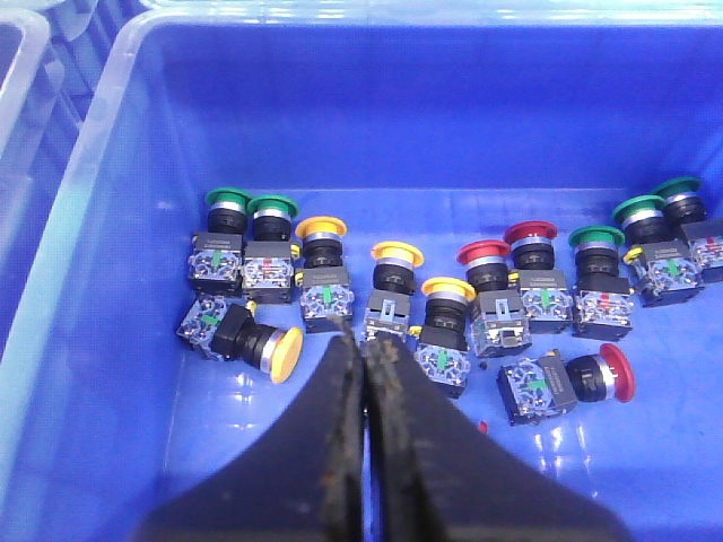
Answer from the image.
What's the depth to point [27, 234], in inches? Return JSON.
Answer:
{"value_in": 11}
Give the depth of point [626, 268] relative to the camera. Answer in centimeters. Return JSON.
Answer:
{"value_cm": 41}
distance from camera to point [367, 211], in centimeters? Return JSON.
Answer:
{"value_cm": 45}
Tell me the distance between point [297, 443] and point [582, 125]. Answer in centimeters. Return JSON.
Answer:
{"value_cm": 38}
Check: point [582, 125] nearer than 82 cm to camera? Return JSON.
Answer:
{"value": true}
